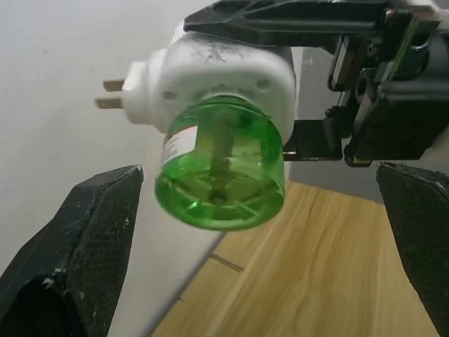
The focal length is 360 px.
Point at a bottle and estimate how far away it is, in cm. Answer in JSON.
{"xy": [220, 176], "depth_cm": 10.0}
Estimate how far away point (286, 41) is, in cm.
11.5
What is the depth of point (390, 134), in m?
0.131
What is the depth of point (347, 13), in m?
0.115
